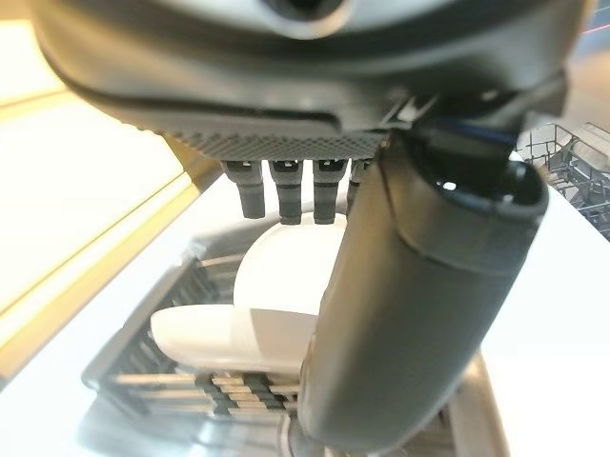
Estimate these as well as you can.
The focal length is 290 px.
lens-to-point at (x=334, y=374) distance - 0.083 metres.
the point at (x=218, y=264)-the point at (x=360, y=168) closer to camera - The point at (x=360, y=168).
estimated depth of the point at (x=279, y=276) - 0.395 metres.
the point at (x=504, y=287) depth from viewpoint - 0.059 metres.
